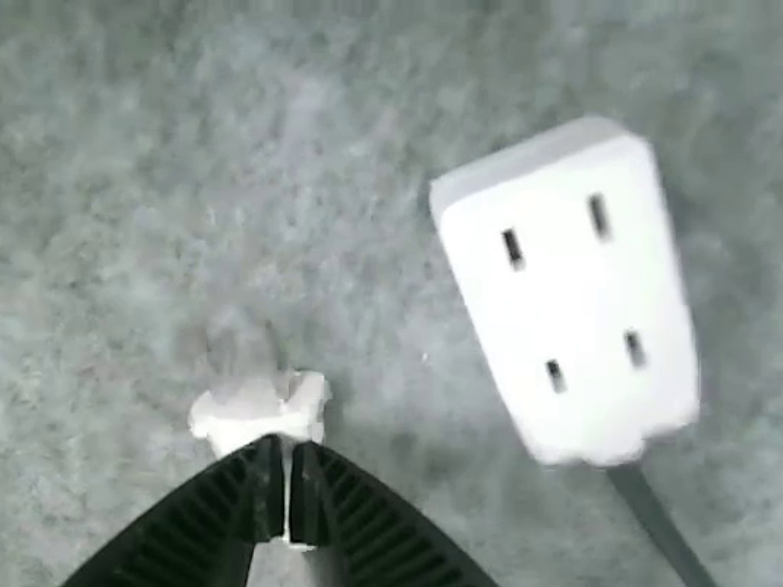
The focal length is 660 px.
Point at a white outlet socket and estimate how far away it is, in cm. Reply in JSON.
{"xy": [574, 294], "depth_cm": 9.8}
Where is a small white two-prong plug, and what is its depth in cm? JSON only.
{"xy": [258, 413], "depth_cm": 12.0}
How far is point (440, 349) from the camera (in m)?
0.12
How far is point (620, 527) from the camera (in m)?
0.14
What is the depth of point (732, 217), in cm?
10.8
